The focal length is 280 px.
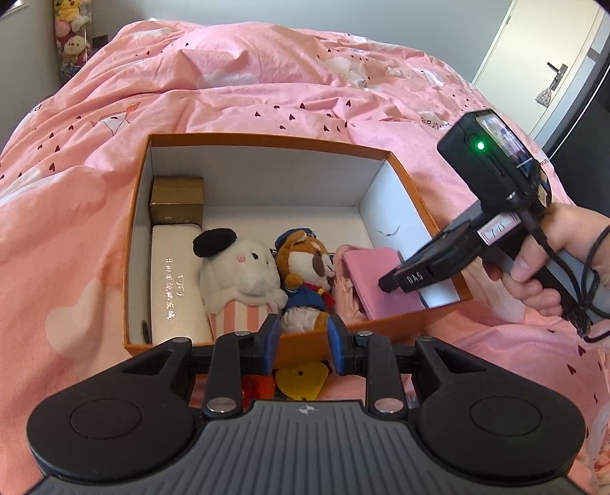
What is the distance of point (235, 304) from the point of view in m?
0.232

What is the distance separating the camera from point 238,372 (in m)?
0.076

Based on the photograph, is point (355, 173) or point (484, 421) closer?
point (484, 421)

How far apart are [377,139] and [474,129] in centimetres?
33.2

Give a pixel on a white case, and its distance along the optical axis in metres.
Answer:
(175, 281), 0.259 metres

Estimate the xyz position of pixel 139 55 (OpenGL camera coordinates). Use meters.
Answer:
(-0.473, 0.566, -0.552)

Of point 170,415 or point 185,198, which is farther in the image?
point 185,198

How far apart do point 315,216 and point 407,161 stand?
166 mm

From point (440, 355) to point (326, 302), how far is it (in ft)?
0.658

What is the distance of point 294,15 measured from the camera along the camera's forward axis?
4.588 ft

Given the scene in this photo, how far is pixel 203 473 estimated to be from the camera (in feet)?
0.127

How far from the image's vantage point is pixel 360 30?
5.043 ft

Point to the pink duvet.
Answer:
[266,76]

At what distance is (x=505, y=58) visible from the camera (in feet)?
4.913

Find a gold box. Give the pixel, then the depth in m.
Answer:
(177, 201), 0.279 m

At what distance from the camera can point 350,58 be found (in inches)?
26.55

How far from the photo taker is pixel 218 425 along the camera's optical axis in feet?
0.172

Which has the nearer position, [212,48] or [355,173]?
[355,173]

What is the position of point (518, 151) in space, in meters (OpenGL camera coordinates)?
(0.137, 0.067, -0.137)

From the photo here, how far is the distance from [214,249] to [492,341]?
0.338 m
